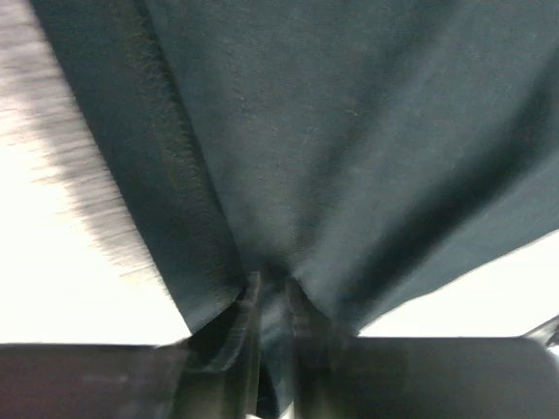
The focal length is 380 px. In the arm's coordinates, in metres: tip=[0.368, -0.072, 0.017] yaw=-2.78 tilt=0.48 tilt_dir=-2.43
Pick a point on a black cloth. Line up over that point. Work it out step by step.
Black cloth: pixel (373, 147)
Going straight down, the gripper lands at: (267, 271)
Error right in the picture ≈ 0.041 m
Error up in the picture ≈ 0.048 m
Picture right, in the arm's axes = (cos(yaw), sin(yaw)) = (cos(-2.78), sin(-2.78)) = (-0.935, -0.354)
Picture up, in the arm's axes = (-sin(yaw), cos(yaw)) = (0.354, -0.935)
Move = error right × picture right + error up × picture up = 0.041 × (-0.935, -0.354) + 0.048 × (0.354, -0.935) = (-0.021, -0.059) m
Target = tip + move = (0.368, -0.072) + (-0.021, -0.059) = (0.347, -0.131) m
Length of the move = √((-0.021)² + (-0.059)²) = 0.063 m
Lined up before the move (within 0.02 m)? 0.063 ≥ 0.02, so no
